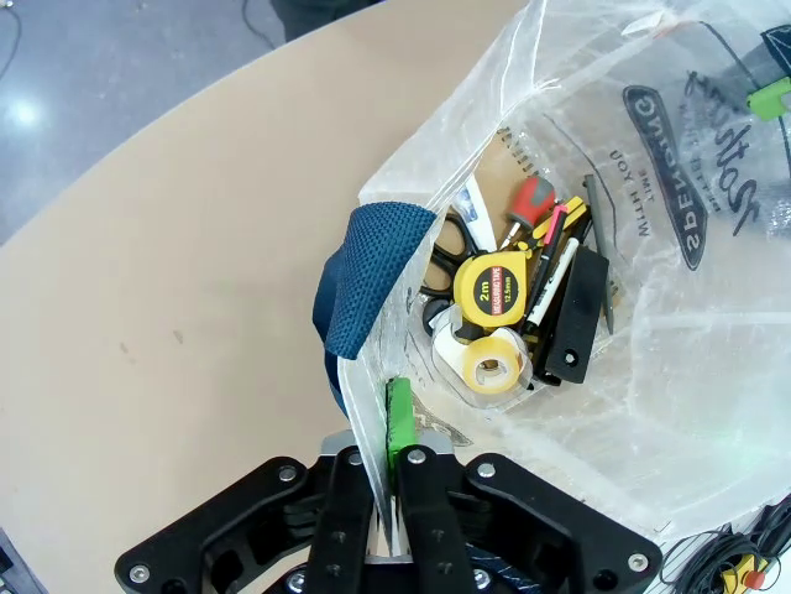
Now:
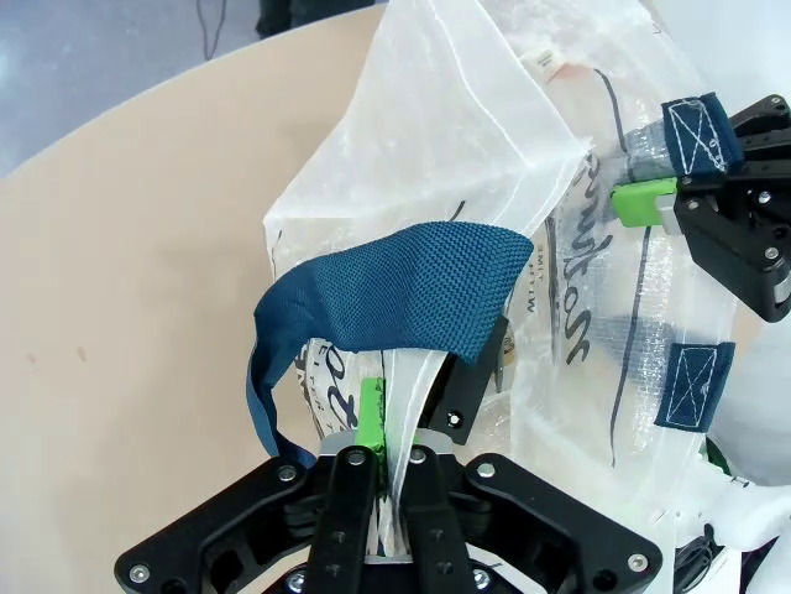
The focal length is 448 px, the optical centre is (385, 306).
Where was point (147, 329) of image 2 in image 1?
[250, 299]
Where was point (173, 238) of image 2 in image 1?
[270, 207]
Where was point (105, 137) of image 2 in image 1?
[189, 120]
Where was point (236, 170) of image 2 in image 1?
[326, 138]
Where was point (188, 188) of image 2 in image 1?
[280, 159]
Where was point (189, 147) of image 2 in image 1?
[277, 122]
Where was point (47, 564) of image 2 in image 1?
hidden
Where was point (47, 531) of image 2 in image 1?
[143, 523]
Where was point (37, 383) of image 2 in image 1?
[133, 366]
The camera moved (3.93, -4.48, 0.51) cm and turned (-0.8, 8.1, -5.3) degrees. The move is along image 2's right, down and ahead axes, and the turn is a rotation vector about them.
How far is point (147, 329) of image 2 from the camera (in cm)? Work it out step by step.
Same point in image 1: (250, 299)
Lens distortion: too large to triangulate
Depth by eye ≈ 35.7 cm
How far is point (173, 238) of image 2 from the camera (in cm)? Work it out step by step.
Same point in image 1: (270, 207)
Lens distortion: too large to triangulate
Depth by eye ≈ 36.1 cm
